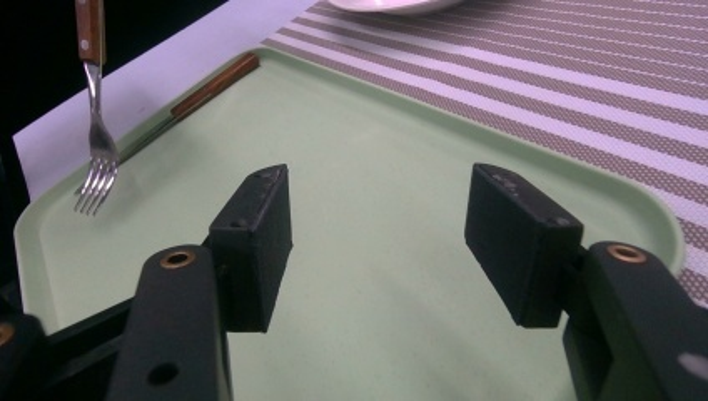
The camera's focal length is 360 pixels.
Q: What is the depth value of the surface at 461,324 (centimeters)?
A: The depth is 15.4 centimeters.
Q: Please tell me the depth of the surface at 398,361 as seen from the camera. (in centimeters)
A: Looks like 15.3 centimeters.
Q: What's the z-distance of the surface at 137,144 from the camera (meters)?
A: It's roughly 0.331 meters from the lens.
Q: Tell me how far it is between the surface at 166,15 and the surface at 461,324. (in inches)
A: I get 23.0 inches.
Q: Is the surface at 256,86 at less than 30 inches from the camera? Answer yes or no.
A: yes
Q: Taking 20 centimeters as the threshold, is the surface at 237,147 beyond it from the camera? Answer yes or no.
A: yes
